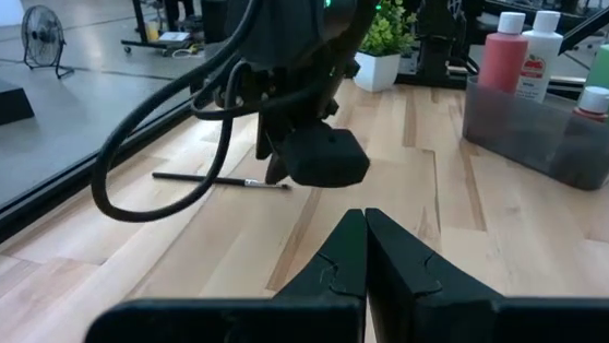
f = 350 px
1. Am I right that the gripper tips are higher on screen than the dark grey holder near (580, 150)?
No.
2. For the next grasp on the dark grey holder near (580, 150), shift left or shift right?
My answer: right.
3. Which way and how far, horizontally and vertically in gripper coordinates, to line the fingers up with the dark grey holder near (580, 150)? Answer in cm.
Go 26.0 centimetres to the right and 6.5 centimetres down.
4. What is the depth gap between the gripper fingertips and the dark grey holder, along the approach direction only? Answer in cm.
Still 26.8 centimetres.
